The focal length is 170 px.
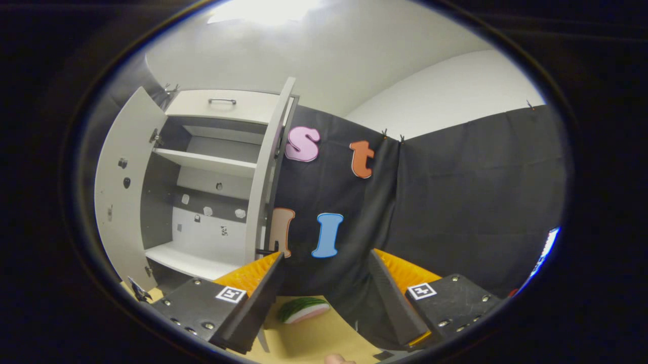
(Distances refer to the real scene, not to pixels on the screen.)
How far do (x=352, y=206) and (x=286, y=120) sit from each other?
0.684 m

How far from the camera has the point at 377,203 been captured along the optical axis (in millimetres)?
1005

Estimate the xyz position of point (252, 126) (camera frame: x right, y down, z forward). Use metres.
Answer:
(-0.244, -0.227, 0.474)

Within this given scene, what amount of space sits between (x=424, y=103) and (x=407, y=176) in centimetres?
79.6

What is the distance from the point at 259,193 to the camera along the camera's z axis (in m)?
0.219

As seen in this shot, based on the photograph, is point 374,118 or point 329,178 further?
point 374,118

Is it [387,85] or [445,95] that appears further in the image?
[387,85]

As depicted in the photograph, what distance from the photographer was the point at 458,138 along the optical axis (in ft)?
2.272

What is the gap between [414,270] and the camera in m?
0.094

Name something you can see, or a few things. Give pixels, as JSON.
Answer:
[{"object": "watermelon-slice toy", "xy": [304, 310]}]

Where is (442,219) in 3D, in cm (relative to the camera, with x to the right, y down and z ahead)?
(64.7, 21.5, 70.8)

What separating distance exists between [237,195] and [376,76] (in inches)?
77.71

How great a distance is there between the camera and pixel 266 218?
1.386 ft

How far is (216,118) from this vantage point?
0.415 metres

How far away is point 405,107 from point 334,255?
61.93 inches

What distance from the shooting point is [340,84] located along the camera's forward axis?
168.8cm

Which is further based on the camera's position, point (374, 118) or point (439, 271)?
point (374, 118)

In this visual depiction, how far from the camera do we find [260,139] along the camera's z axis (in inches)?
25.05
